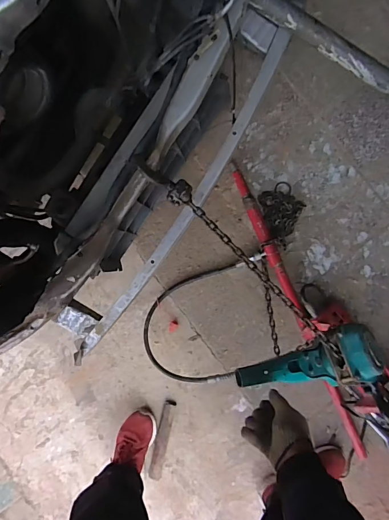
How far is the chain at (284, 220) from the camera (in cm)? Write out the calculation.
Endpoints: (259, 194), (291, 234)
True size: about 15.9 cm
Size in pixels = sqrt((291 - 259)^2 + (234 - 194)^2) = 51 px
Focal length: about 390 px
Depth = focal length * true size / size in pixels = 390 * 15.9 / 51 = 121.6 cm
